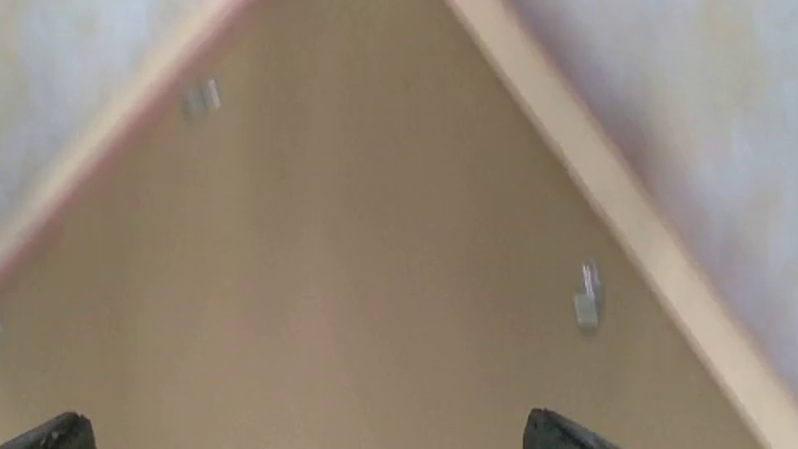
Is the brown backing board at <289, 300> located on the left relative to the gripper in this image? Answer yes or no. yes
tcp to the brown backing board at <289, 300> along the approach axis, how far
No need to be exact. 14 centimeters
